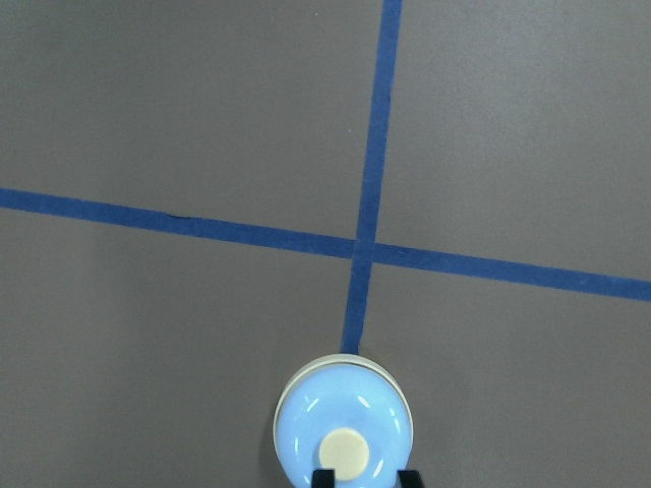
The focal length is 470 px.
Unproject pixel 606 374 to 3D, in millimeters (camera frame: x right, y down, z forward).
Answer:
(136, 64, 227)

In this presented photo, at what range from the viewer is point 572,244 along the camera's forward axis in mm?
231

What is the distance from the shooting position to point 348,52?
0.788 ft

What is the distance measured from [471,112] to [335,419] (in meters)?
0.161

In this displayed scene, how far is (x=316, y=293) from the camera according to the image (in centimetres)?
23.2

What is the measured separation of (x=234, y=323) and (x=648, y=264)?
0.676 ft

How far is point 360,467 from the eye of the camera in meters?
0.185

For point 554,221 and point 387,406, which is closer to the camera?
point 387,406

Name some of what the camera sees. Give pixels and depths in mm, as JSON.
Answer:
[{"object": "cream button", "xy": [344, 449], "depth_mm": 186}]

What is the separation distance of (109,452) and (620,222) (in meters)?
0.276

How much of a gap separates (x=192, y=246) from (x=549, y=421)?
0.194 m

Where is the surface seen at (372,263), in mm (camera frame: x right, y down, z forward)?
(23, 11, 233)

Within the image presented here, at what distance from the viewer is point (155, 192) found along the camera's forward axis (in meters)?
0.238

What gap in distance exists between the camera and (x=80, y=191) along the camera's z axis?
0.783 feet

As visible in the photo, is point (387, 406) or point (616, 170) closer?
point (387, 406)

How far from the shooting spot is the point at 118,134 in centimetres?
24.0

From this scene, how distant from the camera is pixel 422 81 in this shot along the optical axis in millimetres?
238
